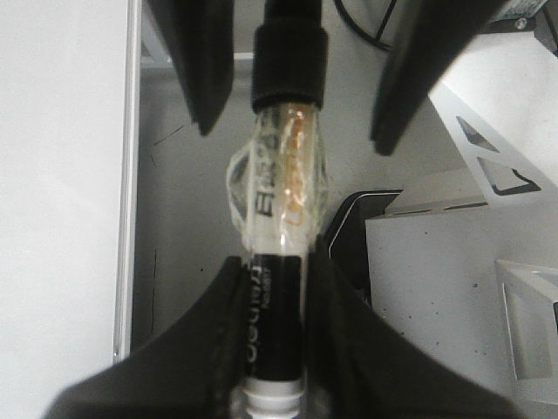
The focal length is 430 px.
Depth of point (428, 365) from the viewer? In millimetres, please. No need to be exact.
71 mm
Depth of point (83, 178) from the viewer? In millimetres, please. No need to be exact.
374 mm
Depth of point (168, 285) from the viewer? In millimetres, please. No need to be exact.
1057 mm
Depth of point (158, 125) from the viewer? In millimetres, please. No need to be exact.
1161 mm
